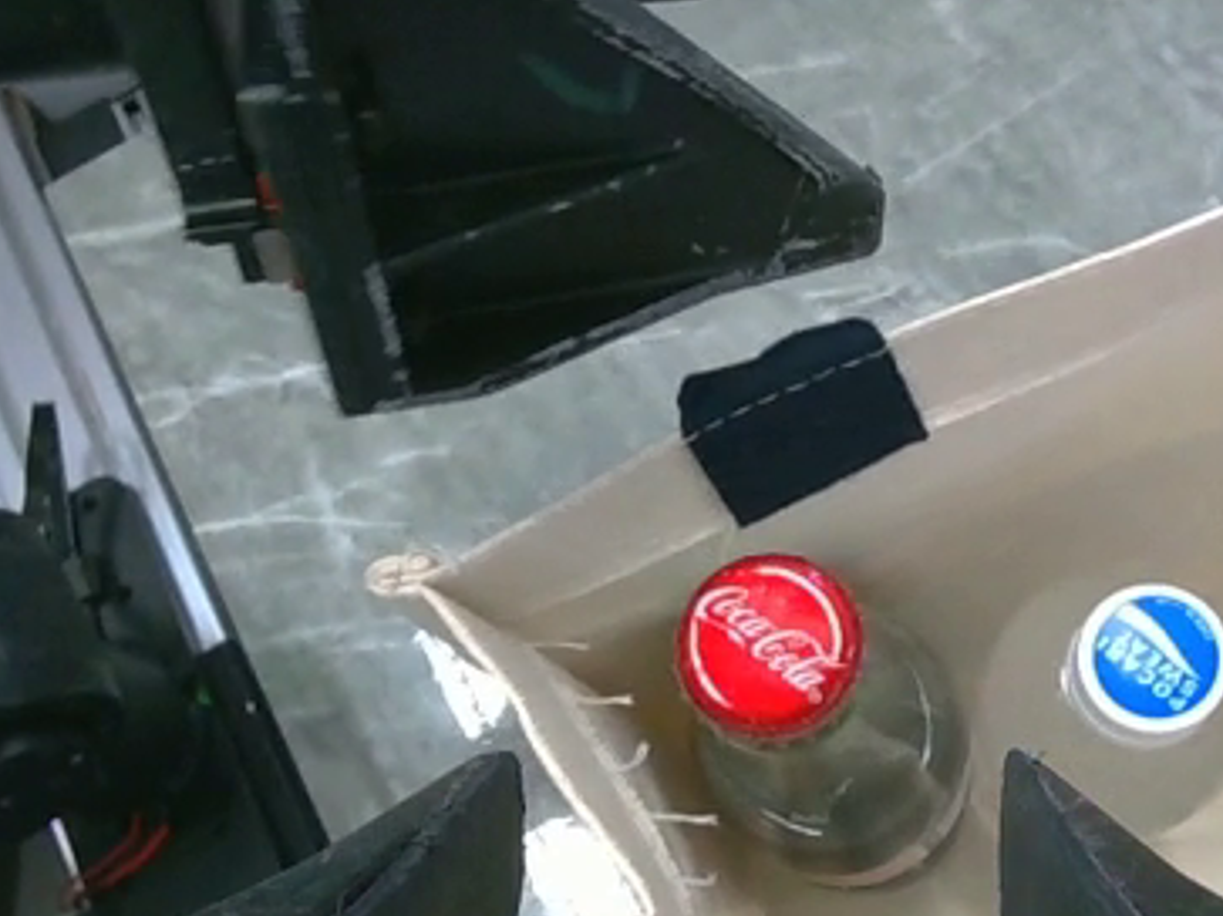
> Tell me if the red Coca-Cola cap at (776, 644) is wider than 1cm.
yes
> How far is it from the blue cap at (1150, 658) over to the red Coca-Cola cap at (776, 644)? No need to be exact.
It's about 10cm.
> How far is the red Coca-Cola cap at (776, 644) from where the picture was taken? No need to be exact.
Close to 19cm.
